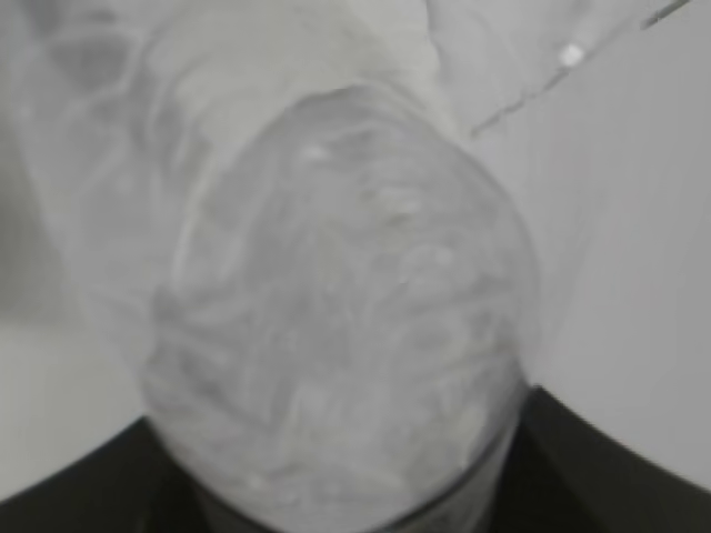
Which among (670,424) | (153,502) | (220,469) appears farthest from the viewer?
(670,424)

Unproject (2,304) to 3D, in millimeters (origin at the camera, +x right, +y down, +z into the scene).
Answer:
(-134, 22, 207)

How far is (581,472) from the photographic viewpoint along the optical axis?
0.067m

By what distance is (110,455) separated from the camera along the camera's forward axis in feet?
0.239

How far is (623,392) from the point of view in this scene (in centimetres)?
38.7

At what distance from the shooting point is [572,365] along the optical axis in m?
0.417

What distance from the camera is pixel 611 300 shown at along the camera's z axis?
1.330 ft

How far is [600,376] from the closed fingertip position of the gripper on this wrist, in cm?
33.8

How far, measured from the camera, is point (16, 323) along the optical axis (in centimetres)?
20.8

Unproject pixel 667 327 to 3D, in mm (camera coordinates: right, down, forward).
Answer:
(211, 55, 375)

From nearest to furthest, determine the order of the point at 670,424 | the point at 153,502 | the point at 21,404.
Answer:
the point at 153,502 < the point at 21,404 < the point at 670,424

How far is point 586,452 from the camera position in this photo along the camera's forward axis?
0.072 meters

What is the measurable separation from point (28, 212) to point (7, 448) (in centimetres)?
9.5

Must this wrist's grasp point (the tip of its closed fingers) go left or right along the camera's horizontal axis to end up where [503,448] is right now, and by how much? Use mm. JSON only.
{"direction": "right", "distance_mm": 22}

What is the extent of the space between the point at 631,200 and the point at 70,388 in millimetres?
380

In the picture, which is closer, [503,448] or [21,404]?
[503,448]

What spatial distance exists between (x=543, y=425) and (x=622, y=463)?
1.2 cm

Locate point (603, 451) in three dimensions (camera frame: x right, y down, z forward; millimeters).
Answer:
(33, 27, 73)

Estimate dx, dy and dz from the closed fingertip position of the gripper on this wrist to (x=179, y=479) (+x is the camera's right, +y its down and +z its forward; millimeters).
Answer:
(-21, 3, -53)

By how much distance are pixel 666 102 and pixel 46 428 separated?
42.7 centimetres

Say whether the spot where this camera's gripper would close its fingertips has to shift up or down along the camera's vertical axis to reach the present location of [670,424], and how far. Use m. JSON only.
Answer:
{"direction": "down", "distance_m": 0.092}

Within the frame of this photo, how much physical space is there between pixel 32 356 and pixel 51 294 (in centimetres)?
2.7

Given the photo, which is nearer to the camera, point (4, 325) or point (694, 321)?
point (4, 325)

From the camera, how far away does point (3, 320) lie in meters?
0.205

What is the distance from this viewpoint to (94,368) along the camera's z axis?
0.723 ft

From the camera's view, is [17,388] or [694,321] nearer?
[17,388]

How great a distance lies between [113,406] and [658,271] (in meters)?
0.353
